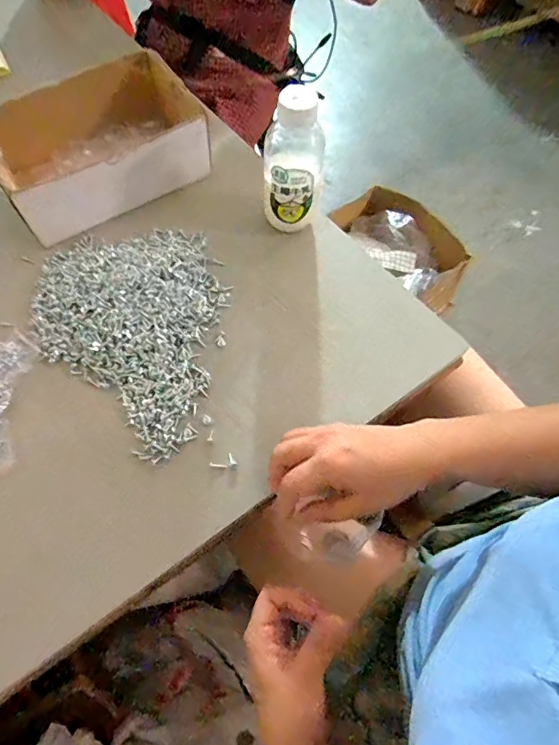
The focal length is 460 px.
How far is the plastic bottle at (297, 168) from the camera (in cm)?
49.6
